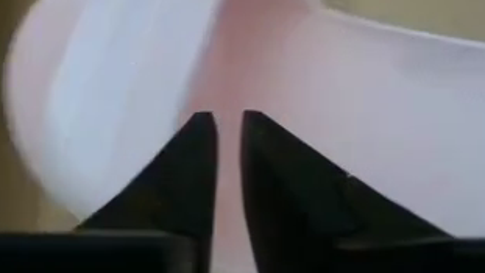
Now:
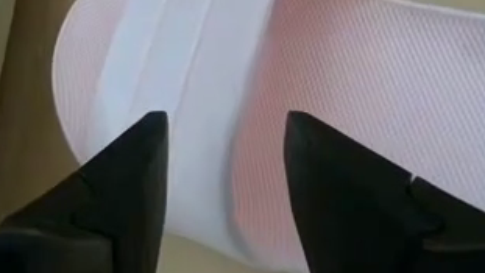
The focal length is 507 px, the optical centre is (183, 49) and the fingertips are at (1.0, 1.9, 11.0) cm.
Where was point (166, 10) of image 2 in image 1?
[116, 20]
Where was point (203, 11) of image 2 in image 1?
[152, 22]
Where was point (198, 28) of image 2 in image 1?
[146, 38]
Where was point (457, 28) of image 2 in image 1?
[387, 42]
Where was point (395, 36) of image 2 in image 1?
[334, 49]
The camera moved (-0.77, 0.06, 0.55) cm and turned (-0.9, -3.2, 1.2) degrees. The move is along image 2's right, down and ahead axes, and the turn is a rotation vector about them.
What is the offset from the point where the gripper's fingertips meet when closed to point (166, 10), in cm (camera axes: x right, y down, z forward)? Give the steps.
Same point in image 1: (116, 20)
Lens distortion: small
With the camera's turn undone = (116, 20) rotated by (0.9, 3.2, -1.2) degrees = (144, 13)
Disparity in x = 144 − 166 = -22 px
Pixels from centre = 144 − 183 = -39 px
Depth = (focal length × move right − pixels from centre × move ahead) / disparity = (507 × (-0.77) − (-39) × 0.55) / (-22) = (-390.39 − (-21.45)) / (-22) = -368.94 / (-22) = 16.8 cm
Right of the camera = (x − centre x) × depth / focal length = (166 − 183) × 16.8 / 507 = -0.6 cm
Down from the camera = (y − centre y) × depth / focal length = (10 − 49) × 16.8 / 507 = -1.3 cm
From the fingertips = (right, down, depth) − fingertips = (-0.6, -1.3, 16.8) − (1.0, 1.9, 11.0) = (-1.6, -3.2, 5.8) cm
If I closed now, would that point be between the fingertips? no
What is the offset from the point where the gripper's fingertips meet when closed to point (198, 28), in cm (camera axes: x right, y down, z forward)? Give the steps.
Same point in image 1: (146, 38)
Lens distortion: small
With the camera's turn undone = (146, 38) rotated by (0.9, 3.2, -1.2) degrees = (174, 31)
Disparity in x = 174 − 198 = -24 px
Pixels from centre = 174 − 183 = -9 px
Depth = (focal length × move right − pixels from centre × move ahead) / disparity = (507 × (-0.77) − (-9) × 0.55) / (-24) = (-390.39 − (-4.95)) / (-24) = -385.44 / (-24) = 16.1 cm
Right of the camera = (x − centre x) × depth / focal length = (198 − 183) × 16.1 / 507 = 0.5 cm
Down from the camera = (y − centre y) × depth / focal length = (28 − 49) × 16.1 / 507 = -0.7 cm
From the fingertips = (right, down, depth) − fingertips = (0.5, -0.7, 16.1) − (1.0, 1.9, 11.0) = (-0.5, -2.6, 5.1) cm
If I closed now, would that point be between the fingertips? no
